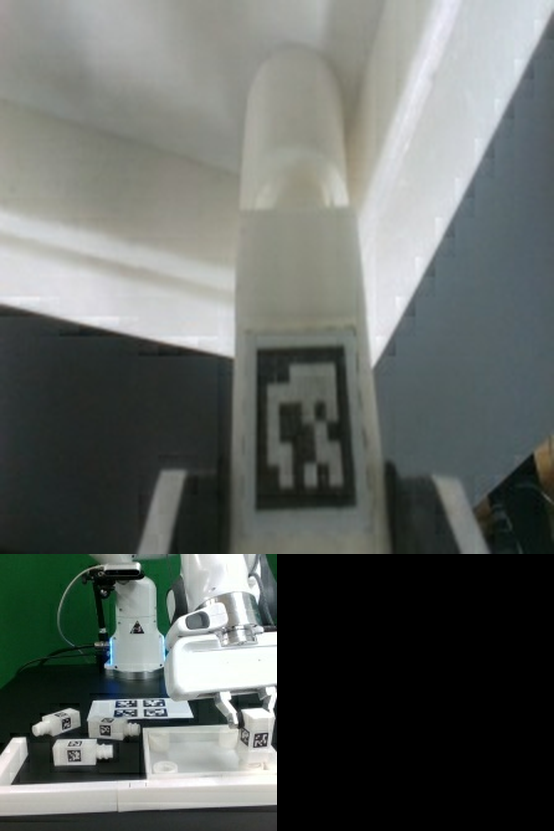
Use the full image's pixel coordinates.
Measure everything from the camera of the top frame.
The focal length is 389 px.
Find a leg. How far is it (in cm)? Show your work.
Location: (302, 298)
Endpoints: (236, 301), (362, 301)
Size in pixels = 362 - 236 = 126 px
True size ~ 2.5 cm
Distance = focal length * true size / size in pixels = 389 * 2.5 / 126 = 7.7 cm
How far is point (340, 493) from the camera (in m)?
0.068
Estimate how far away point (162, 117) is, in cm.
13.2
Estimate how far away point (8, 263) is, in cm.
12.7
